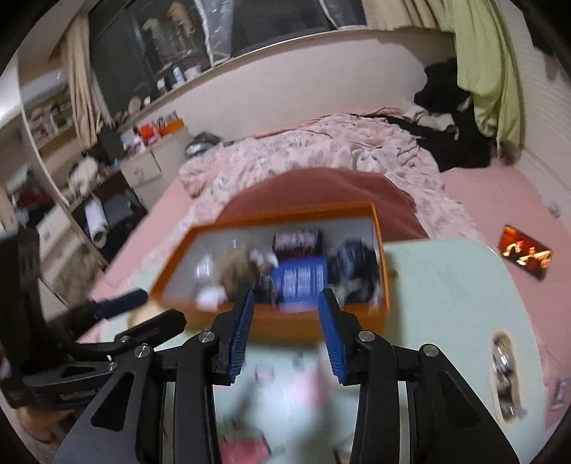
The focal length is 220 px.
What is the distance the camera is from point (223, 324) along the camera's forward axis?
8.6 centimetres

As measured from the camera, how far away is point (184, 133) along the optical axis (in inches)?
50.07

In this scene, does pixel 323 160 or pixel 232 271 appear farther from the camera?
pixel 323 160

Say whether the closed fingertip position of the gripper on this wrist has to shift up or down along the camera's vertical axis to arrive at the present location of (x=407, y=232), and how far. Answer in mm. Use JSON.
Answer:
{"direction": "up", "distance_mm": 46}

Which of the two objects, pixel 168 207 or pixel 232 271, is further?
pixel 168 207

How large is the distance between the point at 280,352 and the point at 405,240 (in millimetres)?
202

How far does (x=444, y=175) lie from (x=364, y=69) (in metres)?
0.788

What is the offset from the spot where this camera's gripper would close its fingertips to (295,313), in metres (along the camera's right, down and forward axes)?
(0.007, 0.016, 0.021)

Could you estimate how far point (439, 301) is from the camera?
174mm

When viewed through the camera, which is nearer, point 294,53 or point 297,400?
point 297,400

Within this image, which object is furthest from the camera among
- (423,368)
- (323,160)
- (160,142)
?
(160,142)

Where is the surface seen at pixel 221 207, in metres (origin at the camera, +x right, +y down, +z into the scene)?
(-0.204, -0.106, 0.702)

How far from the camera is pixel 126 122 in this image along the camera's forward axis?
1289 mm

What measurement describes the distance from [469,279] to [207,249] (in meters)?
0.338

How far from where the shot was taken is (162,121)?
1.270 metres

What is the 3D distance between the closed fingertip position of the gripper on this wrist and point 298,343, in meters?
0.091

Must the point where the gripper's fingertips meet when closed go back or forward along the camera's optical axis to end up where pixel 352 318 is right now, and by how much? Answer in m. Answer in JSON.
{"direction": "back", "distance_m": 0.040}

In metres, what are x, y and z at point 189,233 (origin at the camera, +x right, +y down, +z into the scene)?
(-0.128, -0.008, 0.281)

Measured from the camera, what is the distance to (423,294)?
187 millimetres

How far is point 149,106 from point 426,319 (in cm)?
187.3

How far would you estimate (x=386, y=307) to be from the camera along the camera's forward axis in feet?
0.431

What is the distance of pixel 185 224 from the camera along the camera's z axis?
62.3 centimetres

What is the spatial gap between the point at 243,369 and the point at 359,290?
133 millimetres

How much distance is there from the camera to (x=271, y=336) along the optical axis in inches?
7.51

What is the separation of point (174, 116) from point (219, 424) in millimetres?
1651

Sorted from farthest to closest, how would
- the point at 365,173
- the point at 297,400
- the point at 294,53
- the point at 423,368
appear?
the point at 294,53 → the point at 365,173 → the point at 297,400 → the point at 423,368

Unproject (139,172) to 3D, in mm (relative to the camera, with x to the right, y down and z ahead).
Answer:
(-937, -432, 1156)
